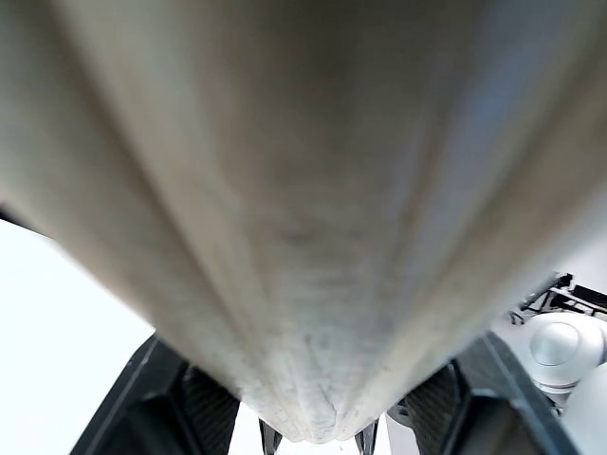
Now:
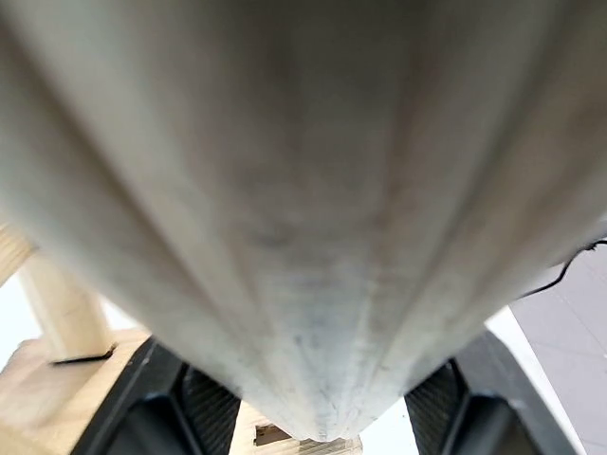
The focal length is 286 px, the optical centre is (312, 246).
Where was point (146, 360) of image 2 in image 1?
on the gripper
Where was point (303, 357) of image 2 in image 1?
moved
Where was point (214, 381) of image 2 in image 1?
on the gripper
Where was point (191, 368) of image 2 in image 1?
on the gripper
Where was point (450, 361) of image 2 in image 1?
on the gripper
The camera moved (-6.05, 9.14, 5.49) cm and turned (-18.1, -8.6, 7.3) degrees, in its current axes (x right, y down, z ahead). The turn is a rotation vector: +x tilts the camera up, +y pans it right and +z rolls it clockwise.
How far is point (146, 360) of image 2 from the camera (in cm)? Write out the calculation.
Same point in image 1: it moves with the camera, so can't triangulate
Depth by eye ≈ 5.8 cm
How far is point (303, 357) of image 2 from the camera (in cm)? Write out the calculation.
Same point in image 1: it moved, so can't triangulate
Depth by eye ≈ 5.9 cm
